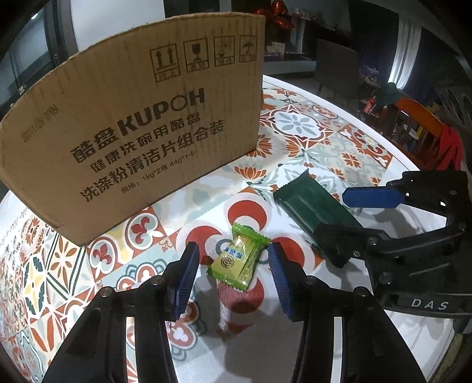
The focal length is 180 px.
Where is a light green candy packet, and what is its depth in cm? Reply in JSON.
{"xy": [235, 265], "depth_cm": 12.6}
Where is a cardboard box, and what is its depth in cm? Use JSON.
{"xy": [159, 104], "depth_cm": 10.1}
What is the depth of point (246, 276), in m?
0.122
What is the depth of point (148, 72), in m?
0.080
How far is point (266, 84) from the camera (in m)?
0.344
